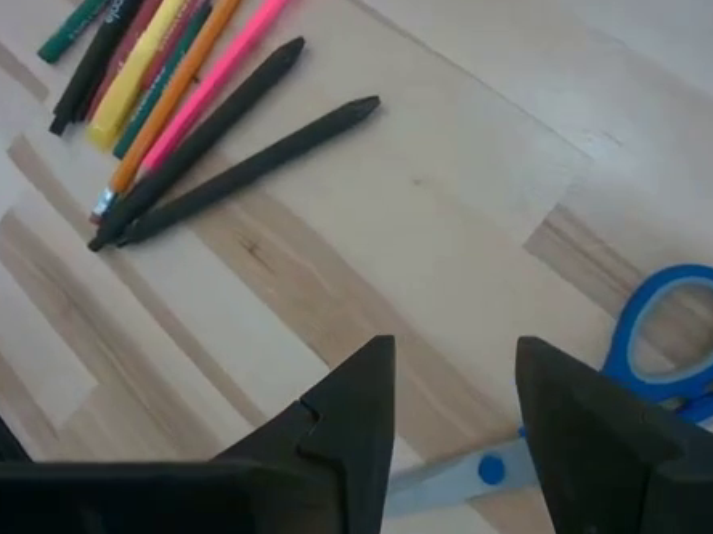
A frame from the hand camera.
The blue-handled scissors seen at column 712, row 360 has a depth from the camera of 16.5 centimetres.
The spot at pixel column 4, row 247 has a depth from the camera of 29.9 centimetres.
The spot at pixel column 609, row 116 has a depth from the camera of 19.3 centimetres.
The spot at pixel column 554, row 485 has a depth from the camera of 8.2 centimetres.
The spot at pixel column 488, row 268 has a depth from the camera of 20.3 centimetres.
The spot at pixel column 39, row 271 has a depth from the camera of 28.8 centimetres.
